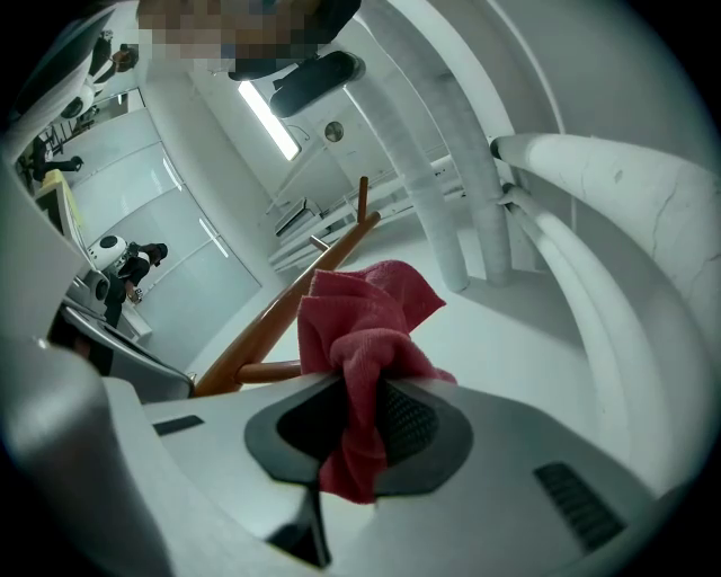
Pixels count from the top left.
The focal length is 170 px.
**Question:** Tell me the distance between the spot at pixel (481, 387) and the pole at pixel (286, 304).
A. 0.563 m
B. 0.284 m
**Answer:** A

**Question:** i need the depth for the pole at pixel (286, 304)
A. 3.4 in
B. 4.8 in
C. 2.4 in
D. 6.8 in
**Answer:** D

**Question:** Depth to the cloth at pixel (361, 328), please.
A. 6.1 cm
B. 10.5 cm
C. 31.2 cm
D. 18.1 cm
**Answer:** B

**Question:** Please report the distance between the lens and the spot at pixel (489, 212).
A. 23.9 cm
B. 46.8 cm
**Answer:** B

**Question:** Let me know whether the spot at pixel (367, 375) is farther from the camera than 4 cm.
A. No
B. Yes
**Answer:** B

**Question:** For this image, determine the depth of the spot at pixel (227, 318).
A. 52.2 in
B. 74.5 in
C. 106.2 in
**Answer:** B

